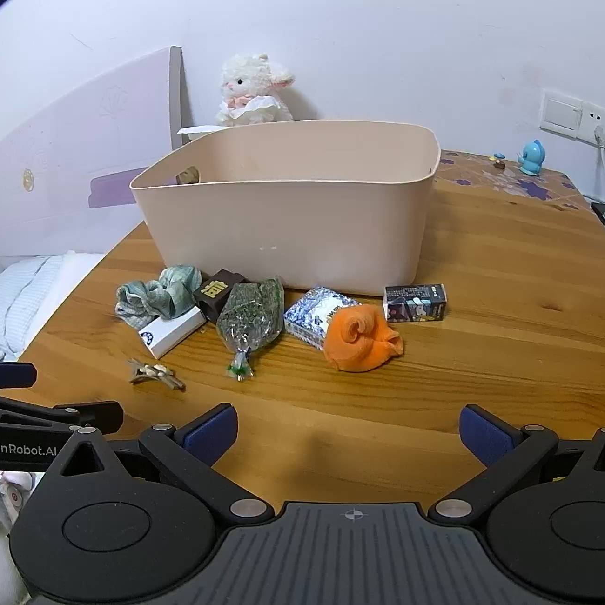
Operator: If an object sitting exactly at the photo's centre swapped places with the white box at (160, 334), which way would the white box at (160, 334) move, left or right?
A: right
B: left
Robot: A
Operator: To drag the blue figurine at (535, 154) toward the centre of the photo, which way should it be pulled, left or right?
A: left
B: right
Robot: A
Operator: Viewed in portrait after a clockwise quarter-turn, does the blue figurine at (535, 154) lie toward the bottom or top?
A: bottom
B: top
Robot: A
